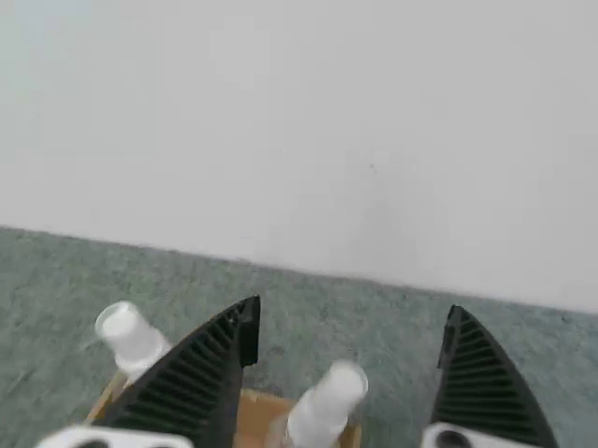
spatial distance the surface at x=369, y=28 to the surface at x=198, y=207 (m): 0.242
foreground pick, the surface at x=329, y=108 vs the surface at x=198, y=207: surface at x=329, y=108
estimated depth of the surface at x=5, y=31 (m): 0.336
